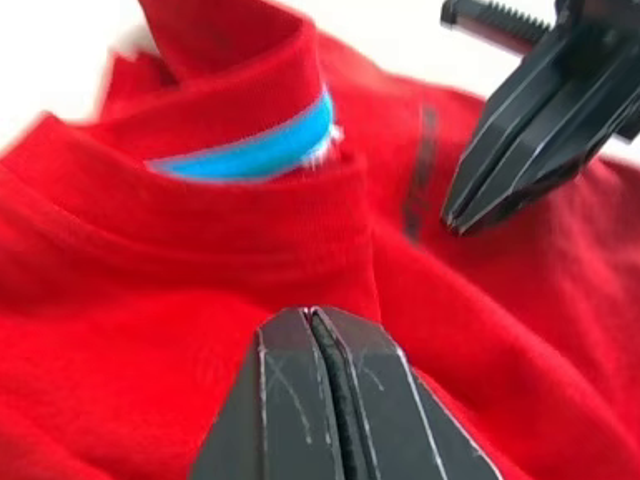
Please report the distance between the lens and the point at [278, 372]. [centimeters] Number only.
6.9

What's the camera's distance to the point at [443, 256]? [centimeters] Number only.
18.9

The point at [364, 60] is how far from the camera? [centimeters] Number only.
25.1

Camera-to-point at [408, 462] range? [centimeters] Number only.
6.2

